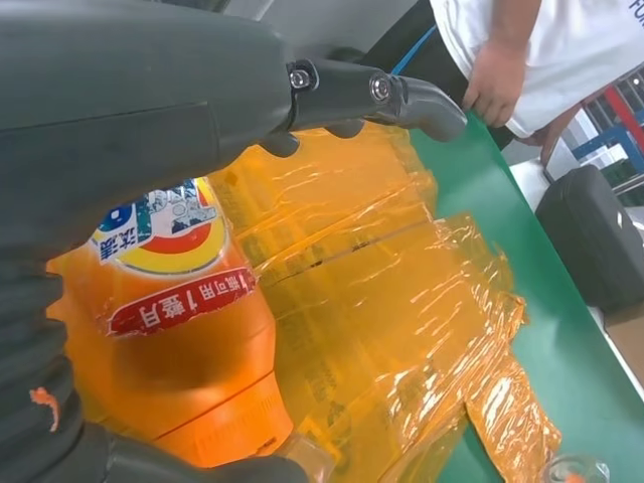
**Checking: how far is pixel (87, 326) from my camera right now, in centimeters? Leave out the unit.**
17.9

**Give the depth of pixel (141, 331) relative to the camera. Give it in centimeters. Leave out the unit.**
17.5

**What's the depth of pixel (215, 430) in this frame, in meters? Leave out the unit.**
0.175

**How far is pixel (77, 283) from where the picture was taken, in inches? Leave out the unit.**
7.2

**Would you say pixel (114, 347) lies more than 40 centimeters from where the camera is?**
no

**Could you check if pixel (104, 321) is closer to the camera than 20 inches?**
yes

